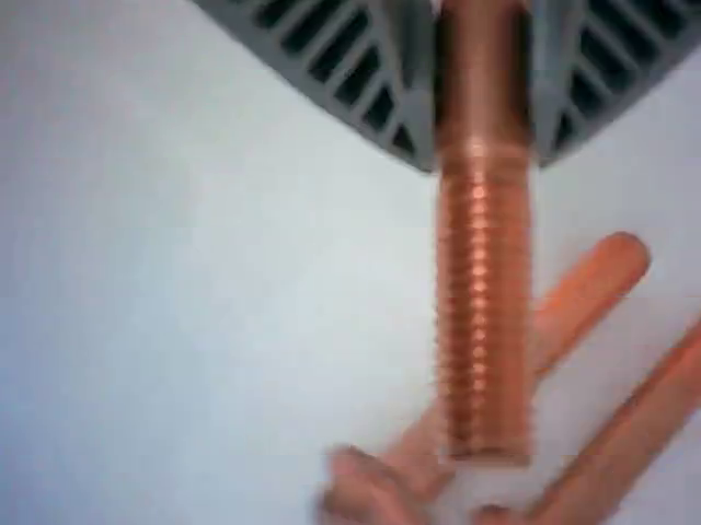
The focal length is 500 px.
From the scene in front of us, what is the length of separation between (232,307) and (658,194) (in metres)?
0.157

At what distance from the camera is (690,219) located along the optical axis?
0.528 feet

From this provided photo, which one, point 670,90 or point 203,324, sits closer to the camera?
point 670,90

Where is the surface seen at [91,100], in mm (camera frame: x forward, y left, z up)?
(186, 92, 58)

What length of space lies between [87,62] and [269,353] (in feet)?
0.427

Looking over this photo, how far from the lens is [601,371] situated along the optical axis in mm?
181

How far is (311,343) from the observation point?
0.202 m

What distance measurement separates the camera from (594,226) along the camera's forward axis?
0.549ft

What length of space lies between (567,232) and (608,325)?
37 mm

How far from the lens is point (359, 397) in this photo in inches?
8.03

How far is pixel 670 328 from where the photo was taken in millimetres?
172

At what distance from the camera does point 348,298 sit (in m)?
0.192

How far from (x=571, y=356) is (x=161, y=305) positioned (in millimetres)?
161

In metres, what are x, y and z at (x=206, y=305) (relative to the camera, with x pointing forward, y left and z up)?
(0.205, 0.054, -0.020)

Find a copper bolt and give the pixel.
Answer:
[483, 327]

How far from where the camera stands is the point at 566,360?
0.182m
